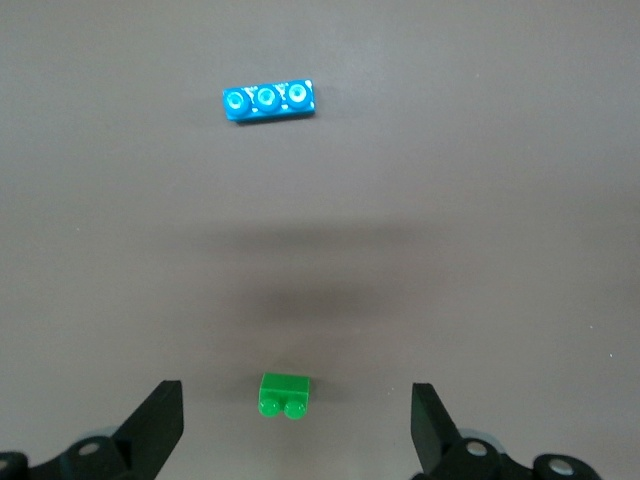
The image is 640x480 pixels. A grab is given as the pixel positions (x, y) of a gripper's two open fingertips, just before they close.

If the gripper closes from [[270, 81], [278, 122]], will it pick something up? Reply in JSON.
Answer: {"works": true}

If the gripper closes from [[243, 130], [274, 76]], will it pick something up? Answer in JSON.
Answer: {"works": true}

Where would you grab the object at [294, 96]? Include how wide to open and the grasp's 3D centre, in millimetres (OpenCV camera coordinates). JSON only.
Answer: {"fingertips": [[268, 77], [275, 126]], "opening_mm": 52, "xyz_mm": [-56, -155, 424]}

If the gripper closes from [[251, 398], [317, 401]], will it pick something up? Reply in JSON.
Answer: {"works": true}

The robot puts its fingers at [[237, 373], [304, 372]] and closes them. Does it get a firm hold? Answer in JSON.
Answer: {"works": false, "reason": "slips"}

